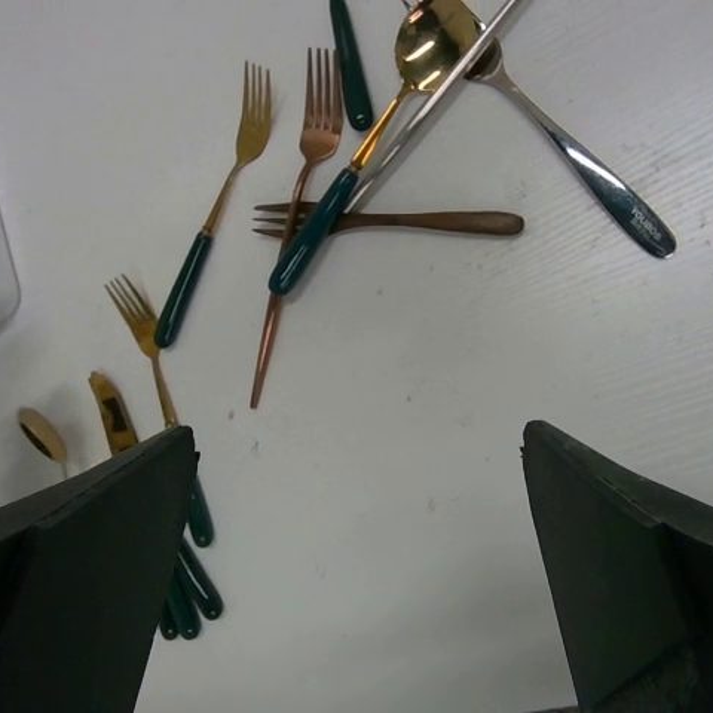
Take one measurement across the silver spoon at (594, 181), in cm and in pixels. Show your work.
Physical size ≈ 14.0 cm
Edges: (482, 59), (665, 258)
Apparent size = sqrt((665 - 482)^2 + (258 - 59)^2) = 270 px
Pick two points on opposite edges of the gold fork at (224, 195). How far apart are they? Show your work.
Physical size ≈ 16.9 cm
Edges: (183, 320), (267, 71)
Apparent size = sqrt((267 - 183)^2 + (320 - 71)^2) = 263 px
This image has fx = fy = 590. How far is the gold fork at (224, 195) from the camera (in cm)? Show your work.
Distance = focal length * physical size / apparent size = 590 * 16.9 / 263 = 37.9 cm
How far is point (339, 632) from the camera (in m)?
0.347
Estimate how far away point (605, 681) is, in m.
0.096
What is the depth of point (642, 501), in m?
0.091
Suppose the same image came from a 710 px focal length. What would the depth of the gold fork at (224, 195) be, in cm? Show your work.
Distance = focal length * physical size / apparent size = 710 * 16.9 / 263 = 45.6 cm
